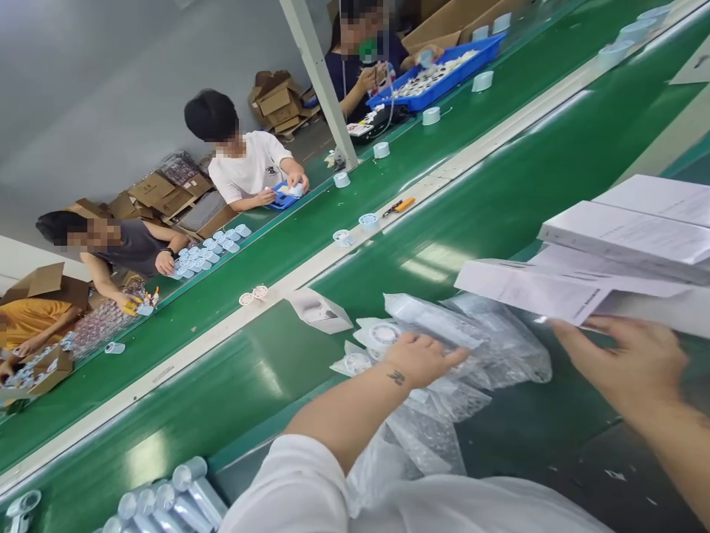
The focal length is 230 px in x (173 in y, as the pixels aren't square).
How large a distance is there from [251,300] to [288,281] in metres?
0.14

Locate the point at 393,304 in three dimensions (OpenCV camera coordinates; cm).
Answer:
(6.9, 10.4, 54.6)

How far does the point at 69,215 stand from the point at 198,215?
1108 millimetres

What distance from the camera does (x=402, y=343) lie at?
1.561ft

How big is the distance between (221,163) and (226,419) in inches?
53.43

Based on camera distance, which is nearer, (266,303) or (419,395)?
(419,395)

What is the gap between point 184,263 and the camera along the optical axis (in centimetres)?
87.1

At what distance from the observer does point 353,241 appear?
0.81 metres

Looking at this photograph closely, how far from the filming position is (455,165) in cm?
94.4

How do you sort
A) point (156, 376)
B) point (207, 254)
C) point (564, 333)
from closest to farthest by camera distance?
point (564, 333), point (156, 376), point (207, 254)

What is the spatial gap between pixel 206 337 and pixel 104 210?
11.687 feet

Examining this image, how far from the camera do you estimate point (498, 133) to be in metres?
1.01

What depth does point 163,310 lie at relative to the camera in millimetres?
798

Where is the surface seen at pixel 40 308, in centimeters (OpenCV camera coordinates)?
(-182.2, 33.9, 81.1)

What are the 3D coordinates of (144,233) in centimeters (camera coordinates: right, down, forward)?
(-110.6, -24.5, 95.8)

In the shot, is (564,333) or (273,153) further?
(273,153)

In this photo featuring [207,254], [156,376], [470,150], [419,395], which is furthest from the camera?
[470,150]

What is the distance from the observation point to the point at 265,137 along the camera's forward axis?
3.404ft

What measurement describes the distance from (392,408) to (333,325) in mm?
266

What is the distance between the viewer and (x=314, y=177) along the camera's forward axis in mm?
1112

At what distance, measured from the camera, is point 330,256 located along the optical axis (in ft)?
2.55

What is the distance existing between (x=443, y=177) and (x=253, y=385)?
1029 mm
